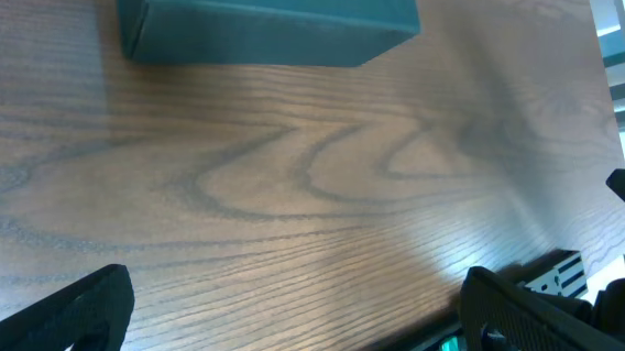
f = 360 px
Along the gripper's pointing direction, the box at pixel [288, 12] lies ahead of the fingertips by 0.156 m.
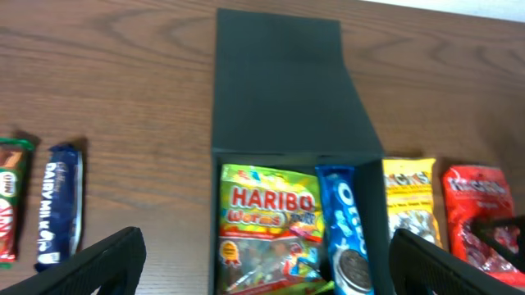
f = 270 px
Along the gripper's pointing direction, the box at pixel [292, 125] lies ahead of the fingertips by 0.225 m.
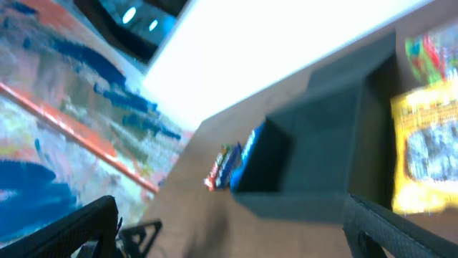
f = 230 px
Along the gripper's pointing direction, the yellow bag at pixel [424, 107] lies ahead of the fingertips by 0.199 m.
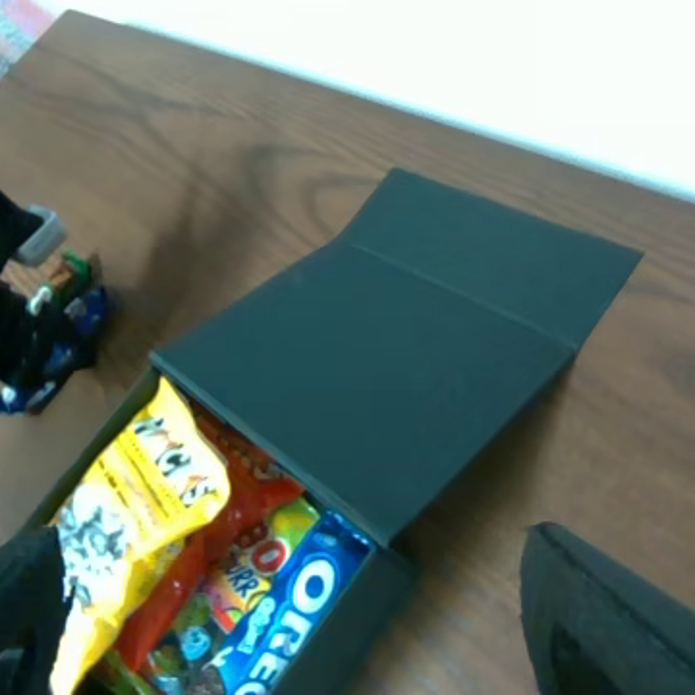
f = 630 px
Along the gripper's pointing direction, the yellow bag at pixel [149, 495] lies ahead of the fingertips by 0.218 m.
